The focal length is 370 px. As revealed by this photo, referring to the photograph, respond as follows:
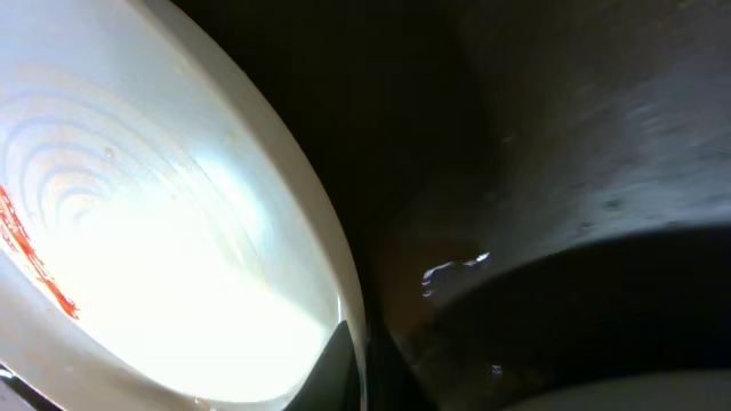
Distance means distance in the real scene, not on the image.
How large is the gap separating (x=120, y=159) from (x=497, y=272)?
10.4 centimetres

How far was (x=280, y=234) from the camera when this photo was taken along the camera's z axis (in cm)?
9.7

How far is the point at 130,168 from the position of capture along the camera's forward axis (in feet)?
0.339

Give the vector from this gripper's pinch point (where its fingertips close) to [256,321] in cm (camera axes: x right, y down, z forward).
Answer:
(-3.3, 0.2, 2.1)

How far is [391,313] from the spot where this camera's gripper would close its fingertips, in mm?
11

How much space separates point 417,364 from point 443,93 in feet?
0.252

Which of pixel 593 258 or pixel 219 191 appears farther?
pixel 219 191

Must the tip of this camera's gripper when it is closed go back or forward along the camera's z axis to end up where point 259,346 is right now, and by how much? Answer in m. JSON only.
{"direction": "forward", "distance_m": 0.027}

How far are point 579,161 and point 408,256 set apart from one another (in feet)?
0.137

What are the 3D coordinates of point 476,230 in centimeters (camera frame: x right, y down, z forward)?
(2.5, 0.6, 8.0)

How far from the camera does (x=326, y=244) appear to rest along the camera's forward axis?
0.093 m

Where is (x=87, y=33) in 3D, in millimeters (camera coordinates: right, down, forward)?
(-63, -39, 84)

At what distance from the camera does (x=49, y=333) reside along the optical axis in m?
0.163

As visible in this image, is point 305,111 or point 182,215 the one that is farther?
point 182,215

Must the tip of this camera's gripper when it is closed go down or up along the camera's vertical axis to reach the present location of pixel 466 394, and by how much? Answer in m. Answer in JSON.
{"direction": "down", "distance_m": 0.020}

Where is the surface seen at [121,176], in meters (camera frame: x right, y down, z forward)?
(-0.070, -0.008, 0.106)

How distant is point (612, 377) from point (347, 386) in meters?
0.067

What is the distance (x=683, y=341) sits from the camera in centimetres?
7.7

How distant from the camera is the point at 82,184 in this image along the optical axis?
11.4cm

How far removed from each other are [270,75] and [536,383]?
0.328ft

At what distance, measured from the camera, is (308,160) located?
86 millimetres

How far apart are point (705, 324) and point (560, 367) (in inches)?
1.21

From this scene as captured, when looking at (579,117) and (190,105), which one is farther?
(190,105)

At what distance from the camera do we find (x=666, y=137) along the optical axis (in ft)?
0.197

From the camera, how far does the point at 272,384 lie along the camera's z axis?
0.131 metres

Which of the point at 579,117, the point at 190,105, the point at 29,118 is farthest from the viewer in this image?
the point at 29,118

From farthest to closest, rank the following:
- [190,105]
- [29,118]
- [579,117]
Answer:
1. [29,118]
2. [190,105]
3. [579,117]
